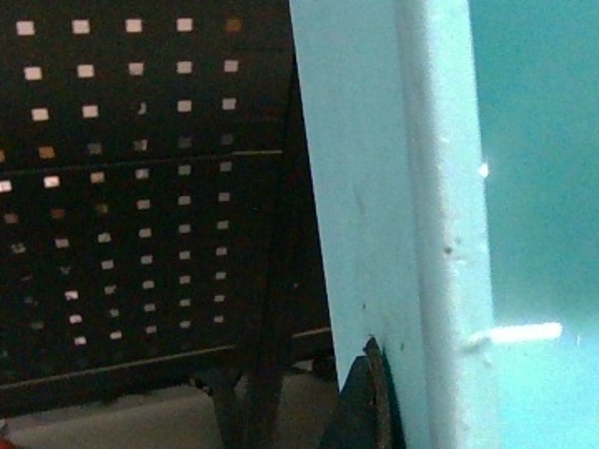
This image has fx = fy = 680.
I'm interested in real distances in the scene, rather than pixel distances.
Question: distance the spot at pixel (220, 301) and the spot at pixel (564, 183)
Answer: Straight line: 0.587 metres.

Question: Quick one: how much further out is the spot at pixel (60, 258) than the spot at pixel (528, 138)?
Answer: About 0.466 metres further away.

Question: Tell me how far into the scene the spot at pixel (340, 283) sits, measured from the camera.
Answer: Approximately 0.131 metres.

